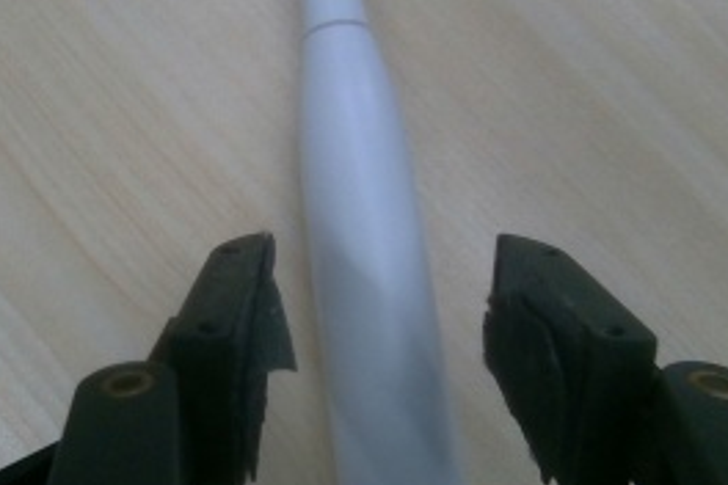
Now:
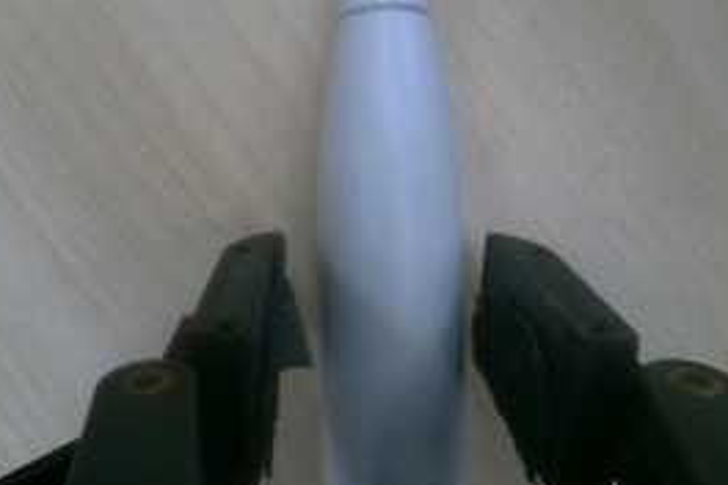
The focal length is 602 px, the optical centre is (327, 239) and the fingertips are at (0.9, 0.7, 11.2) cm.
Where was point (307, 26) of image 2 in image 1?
[278, 57]
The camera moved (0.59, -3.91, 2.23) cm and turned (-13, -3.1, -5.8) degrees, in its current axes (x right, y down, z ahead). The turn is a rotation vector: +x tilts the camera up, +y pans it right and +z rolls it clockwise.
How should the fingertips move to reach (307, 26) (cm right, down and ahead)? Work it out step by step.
Match in image 1: (278, 57)
Lens distortion: small
Without the rotation = (278, 57) rotated by (13, 3.1, 5.8) degrees = (335, -108)
Disparity in y = -108 - 26 = -134 px
Pixels from centre = -108 - 239 = -347 px
Depth = (focal length * move down - pixels from centre * move ahead) / disparity = (602 * (-3.91) - (-347) * 2.23) / (-134) = (-2353.82 - (-773.81)) / (-134) = -1580.01 / (-134) = 11.8 cm
Right of the camera = (x - centre x) * depth / focal length = (307 - 327) * 11.8 / 602 = -0.4 cm
Down from the camera = (y - centre y) * depth / focal length = (26 - 239) * 11.8 / 602 = -4.2 cm
From the fingertips = (right, down, depth) - fingertips = (-0.4, -4.2, 11.8) - (0.9, 0.7, 11.2) = (-1.3, -4.9, 0.6) cm
If I closed now, would that point be between the fingertips? no
